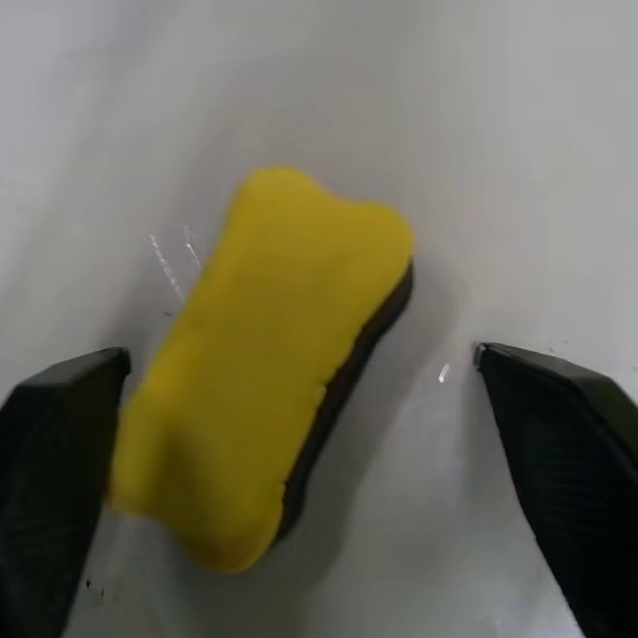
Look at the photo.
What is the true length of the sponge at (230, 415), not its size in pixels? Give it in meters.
~0.065 m
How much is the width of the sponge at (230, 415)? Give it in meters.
~0.035 m
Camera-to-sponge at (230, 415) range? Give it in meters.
~0.088 m
